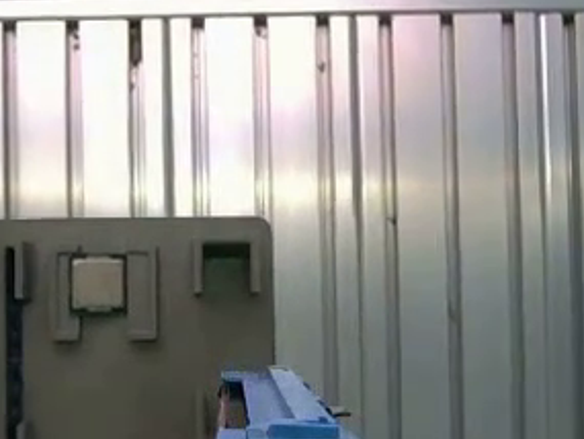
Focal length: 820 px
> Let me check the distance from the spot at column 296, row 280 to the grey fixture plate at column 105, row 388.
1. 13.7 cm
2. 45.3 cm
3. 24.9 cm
1. 13.7 cm
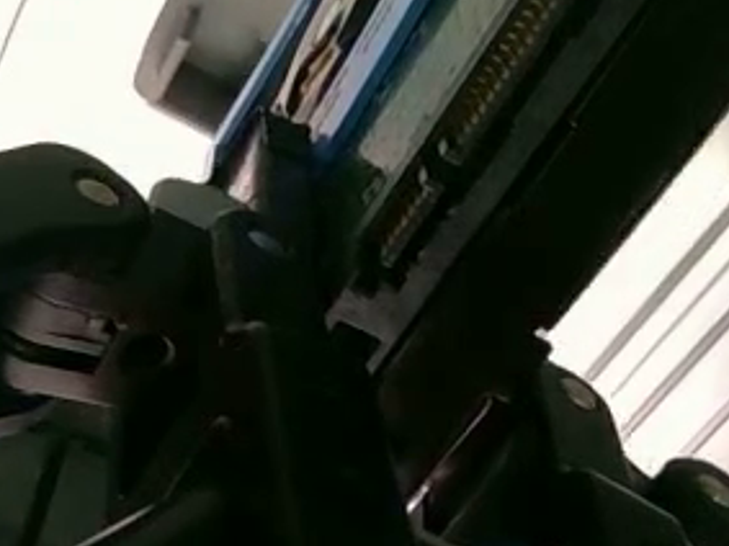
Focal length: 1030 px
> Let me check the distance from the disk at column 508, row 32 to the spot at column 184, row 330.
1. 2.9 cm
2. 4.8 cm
2. 4.8 cm
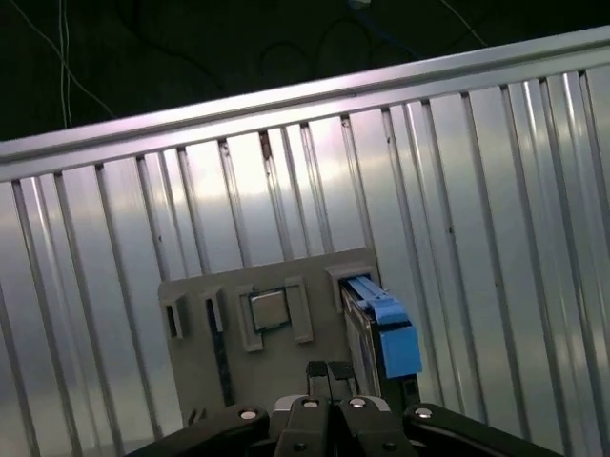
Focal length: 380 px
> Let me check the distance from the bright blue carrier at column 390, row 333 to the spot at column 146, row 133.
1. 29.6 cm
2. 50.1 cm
1. 29.6 cm
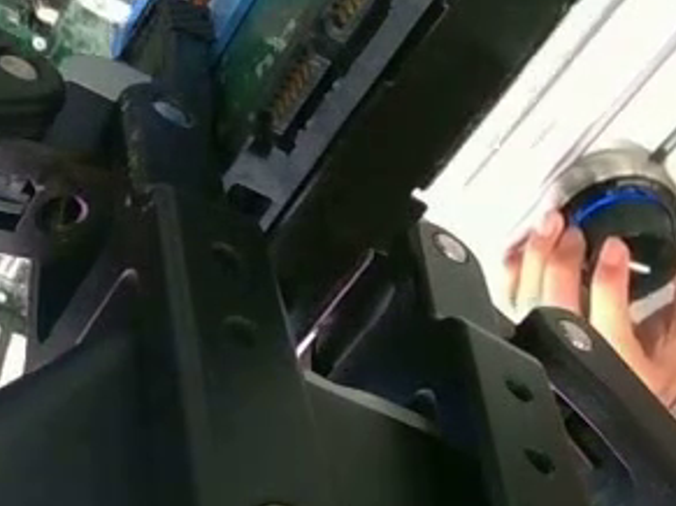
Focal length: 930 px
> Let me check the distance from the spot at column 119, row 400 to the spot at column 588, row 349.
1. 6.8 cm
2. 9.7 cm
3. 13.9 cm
1. 6.8 cm
